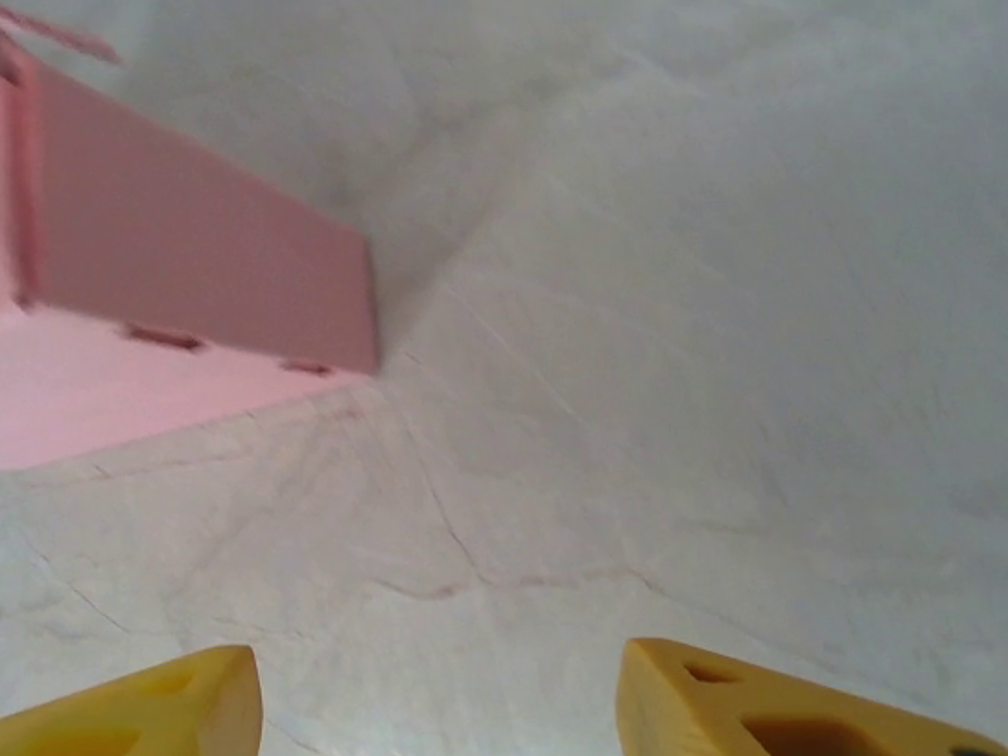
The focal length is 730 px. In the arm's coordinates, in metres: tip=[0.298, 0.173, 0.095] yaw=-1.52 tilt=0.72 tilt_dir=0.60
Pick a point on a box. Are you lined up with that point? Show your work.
Box: at (118, 270)
Going straight down, the gripper lands at: (584, 605)
Offset right in the image ≈ -0.055 m
Offset up in the image ≈ 0.062 m
Image right, in the arm's axes = (cos(yaw), sin(yaw)) = (cos(-1.52), sin(-1.52)) = (0.051, -0.999)
Image up, in the arm's axes = (-sin(yaw), cos(yaw)) = (0.999, 0.051)
Move = offset right × image right + offset up × image up = -0.055 × (0.051, -0.999) + 0.062 × (0.999, 0.051) = (0.059, 0.058) m
Goal = tip + move = (0.298, 0.173) + (0.059, 0.058) = (0.357, 0.231) m
Length of the move = √(0.059² + 0.058²) = 0.083 m
Lined up (within 0.02 m)? 0.083 ≥ 0.02, so no
